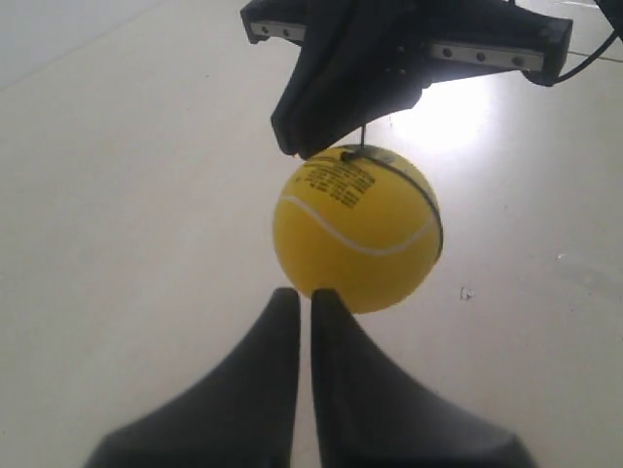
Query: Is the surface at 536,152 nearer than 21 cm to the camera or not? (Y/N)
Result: N
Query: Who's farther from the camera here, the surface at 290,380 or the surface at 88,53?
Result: the surface at 88,53
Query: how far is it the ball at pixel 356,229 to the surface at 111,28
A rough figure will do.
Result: 65 cm
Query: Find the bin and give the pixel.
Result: no bin in this image
